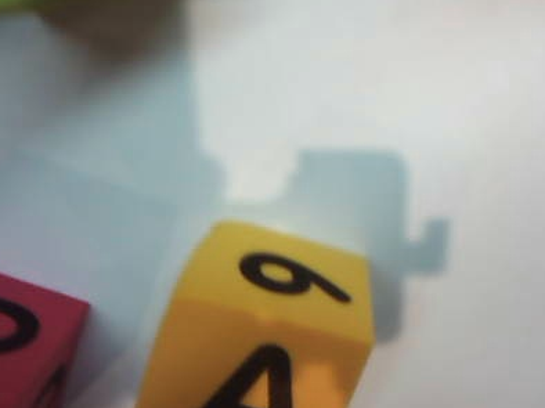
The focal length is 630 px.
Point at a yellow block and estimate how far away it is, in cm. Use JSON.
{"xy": [252, 361], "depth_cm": 15.2}
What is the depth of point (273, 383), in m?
0.154
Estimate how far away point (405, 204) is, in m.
0.190
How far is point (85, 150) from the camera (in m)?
0.186
